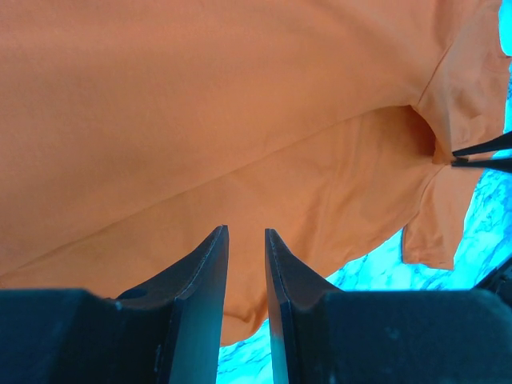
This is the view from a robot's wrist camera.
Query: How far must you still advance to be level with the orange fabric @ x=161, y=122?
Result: 8.9 cm
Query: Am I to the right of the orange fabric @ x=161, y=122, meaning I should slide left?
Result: yes
